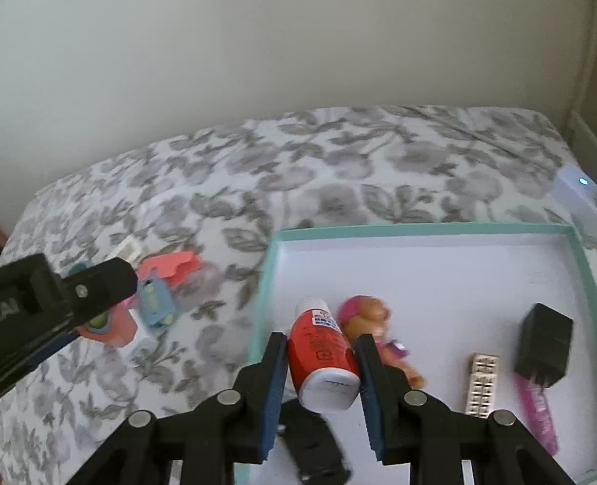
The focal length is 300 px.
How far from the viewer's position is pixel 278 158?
377 millimetres

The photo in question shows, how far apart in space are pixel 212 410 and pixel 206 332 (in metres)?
0.207

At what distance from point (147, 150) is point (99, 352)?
1.252ft

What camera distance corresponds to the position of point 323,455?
0.157 m

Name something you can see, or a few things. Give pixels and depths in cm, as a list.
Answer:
- black charger [544,343]: 14.8 cm
- red bottle [320,355]: 9.9 cm
- toy dog [372,318]: 19.2 cm
- pink comb [538,412]: 13.9 cm
- gold clip [482,382]: 16.4 cm

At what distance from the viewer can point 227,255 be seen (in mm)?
307

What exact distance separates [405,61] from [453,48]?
8.1 cm

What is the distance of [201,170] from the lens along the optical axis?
408 mm

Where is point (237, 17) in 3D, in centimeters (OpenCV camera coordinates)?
(-9.7, -33.8, 34.9)

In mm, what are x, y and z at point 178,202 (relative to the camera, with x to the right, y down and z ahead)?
(-160, -55, 377)

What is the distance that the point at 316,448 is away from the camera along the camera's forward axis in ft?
0.526

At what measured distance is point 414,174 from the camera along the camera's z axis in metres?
0.309

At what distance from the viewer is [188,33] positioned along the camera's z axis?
0.369 m

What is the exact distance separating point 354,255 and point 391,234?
39 millimetres

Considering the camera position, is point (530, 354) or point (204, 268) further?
point (204, 268)

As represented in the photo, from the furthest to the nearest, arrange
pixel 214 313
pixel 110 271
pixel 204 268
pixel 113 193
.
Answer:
pixel 113 193 > pixel 204 268 > pixel 214 313 > pixel 110 271

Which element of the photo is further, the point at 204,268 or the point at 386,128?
the point at 386,128

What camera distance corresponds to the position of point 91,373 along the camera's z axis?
0.864 ft
